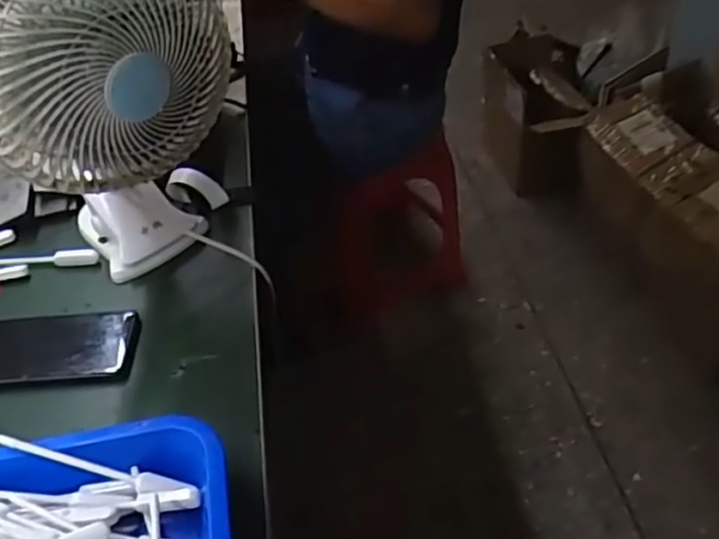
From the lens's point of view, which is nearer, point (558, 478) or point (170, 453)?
point (170, 453)

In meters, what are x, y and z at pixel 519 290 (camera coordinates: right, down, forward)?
(0.371, 0.049, 1.562)

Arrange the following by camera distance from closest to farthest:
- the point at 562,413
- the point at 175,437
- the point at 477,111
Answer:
the point at 175,437, the point at 562,413, the point at 477,111

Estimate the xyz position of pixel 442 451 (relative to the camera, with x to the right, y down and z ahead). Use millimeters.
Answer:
(163, 356, 1314)

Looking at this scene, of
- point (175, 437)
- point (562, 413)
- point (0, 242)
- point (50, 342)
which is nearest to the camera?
point (175, 437)

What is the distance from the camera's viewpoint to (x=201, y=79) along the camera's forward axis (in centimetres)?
53.6

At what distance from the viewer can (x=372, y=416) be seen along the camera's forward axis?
1.417m

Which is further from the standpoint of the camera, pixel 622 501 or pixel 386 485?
pixel 386 485

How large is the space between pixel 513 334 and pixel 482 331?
6.8cm

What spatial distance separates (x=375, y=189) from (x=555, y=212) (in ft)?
1.701

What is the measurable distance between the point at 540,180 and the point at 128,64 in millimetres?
1362

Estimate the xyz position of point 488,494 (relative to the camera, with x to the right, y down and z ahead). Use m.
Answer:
(0.244, 0.427, 1.275)

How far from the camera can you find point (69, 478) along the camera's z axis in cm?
48.1

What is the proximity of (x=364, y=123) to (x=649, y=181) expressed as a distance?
60.9 centimetres

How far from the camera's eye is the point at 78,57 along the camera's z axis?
0.462m

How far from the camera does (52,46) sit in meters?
0.452

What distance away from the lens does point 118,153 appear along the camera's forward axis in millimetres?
522

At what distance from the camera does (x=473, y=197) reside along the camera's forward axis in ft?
5.803

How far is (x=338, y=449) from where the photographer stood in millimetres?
1473

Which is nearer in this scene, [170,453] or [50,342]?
[170,453]

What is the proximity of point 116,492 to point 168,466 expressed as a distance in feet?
0.126

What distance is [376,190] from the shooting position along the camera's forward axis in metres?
1.389

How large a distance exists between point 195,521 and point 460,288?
1051 millimetres
